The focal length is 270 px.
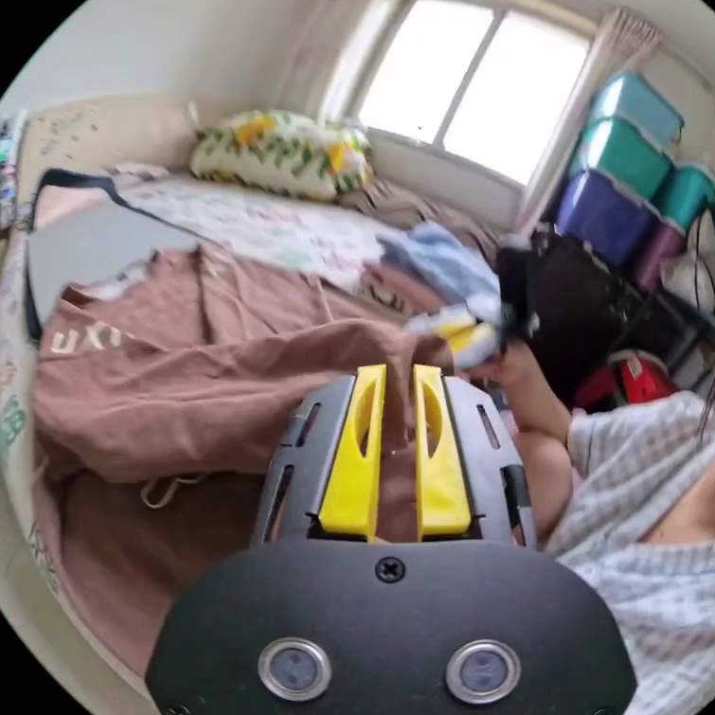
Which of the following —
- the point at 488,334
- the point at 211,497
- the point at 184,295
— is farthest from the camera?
the point at 184,295

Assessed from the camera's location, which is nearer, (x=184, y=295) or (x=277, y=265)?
(x=184, y=295)

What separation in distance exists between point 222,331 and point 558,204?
1.604 metres

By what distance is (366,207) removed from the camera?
4.683ft

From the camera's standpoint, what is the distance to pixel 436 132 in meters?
1.457

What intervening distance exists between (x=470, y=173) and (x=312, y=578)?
1.963 m

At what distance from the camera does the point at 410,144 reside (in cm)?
144.7

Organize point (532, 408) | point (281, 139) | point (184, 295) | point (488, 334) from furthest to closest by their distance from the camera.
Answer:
point (281, 139)
point (184, 295)
point (532, 408)
point (488, 334)

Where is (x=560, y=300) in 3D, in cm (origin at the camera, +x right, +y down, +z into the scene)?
(89.5, -26.2, 95.0)

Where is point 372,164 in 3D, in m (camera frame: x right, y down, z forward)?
(0.063, -1.350, 1.585)

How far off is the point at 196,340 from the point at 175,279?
0.199 meters

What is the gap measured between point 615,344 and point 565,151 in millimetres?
1102

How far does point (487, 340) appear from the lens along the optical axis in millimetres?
267

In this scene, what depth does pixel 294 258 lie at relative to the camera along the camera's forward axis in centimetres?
68.6

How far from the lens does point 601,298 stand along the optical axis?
2.762 ft

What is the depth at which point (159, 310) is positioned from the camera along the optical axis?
0.375 metres

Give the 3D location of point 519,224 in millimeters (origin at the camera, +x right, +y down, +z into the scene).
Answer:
(920, -789, 1253)

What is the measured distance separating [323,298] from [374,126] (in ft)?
6.535

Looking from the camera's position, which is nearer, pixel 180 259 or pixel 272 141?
pixel 180 259

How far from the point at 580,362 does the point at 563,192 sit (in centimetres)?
92.1

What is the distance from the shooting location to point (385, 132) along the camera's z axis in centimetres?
146.8

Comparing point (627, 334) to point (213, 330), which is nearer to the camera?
point (213, 330)

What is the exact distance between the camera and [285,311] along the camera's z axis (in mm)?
451
